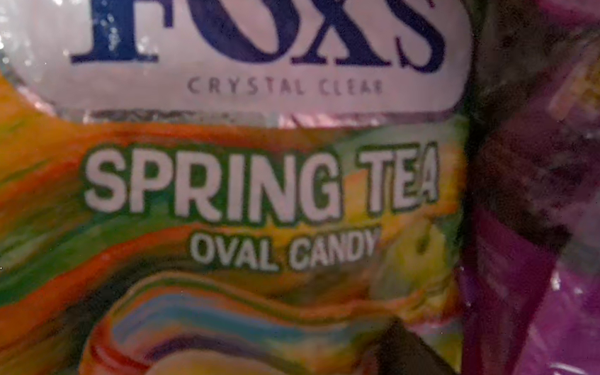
(1) Estimate how far from the lens the spot at x=129, y=101 is.
Solution: 6.9 cm
(2) Estimate how far from the lens the spot at x=158, y=125 is.
Solution: 7.1 cm
(3) Estimate how far from the lens the spot at x=185, y=241 is.
Solution: 7.8 cm
(4) Estimate how far from the lens the spot at x=582, y=206 is.
Solution: 10.3 cm
